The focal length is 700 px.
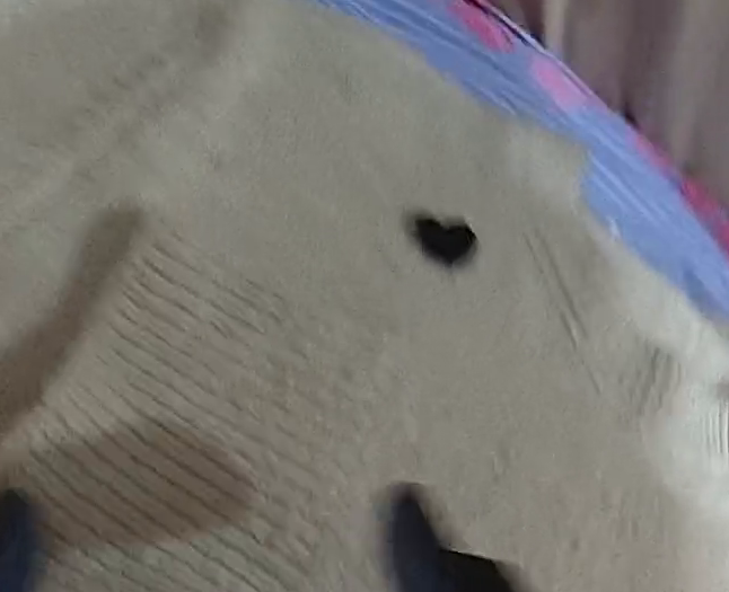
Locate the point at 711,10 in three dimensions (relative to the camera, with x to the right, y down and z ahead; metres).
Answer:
(0.154, -0.119, 0.253)

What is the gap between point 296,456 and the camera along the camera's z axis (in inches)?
5.90

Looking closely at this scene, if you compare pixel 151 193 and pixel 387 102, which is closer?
pixel 151 193

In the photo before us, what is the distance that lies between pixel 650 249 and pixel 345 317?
18.7 cm

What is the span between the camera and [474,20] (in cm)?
30.2

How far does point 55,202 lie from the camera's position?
14.1 centimetres

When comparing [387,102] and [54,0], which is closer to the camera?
[54,0]

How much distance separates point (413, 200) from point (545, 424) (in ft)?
0.239

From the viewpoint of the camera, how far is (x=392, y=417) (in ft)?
0.545

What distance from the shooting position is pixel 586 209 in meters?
0.237

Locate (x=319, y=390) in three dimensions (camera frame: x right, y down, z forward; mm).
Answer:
(-10, 22, 159)

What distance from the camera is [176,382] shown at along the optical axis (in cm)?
14.1

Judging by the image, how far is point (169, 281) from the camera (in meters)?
0.148

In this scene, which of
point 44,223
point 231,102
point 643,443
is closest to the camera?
point 44,223

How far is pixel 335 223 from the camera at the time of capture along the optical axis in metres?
0.177

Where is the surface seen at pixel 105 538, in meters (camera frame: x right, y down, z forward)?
(-0.049, 0.047, 0.122)

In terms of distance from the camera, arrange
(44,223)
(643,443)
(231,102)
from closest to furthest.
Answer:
(44,223) < (231,102) < (643,443)

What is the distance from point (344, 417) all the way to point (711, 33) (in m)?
0.239

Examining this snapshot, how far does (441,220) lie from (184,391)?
9.1 centimetres

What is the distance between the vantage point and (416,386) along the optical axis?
0.567 ft

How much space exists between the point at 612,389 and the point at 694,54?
0.555ft

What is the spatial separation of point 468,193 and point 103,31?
0.114m

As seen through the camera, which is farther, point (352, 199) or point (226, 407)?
point (352, 199)
